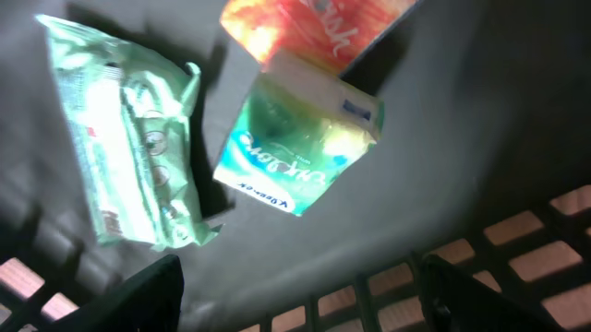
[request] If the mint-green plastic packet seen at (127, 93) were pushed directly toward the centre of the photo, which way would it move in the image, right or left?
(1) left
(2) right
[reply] 2
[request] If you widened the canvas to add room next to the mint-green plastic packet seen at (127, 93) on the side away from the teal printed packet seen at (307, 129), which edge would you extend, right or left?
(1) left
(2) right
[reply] 1
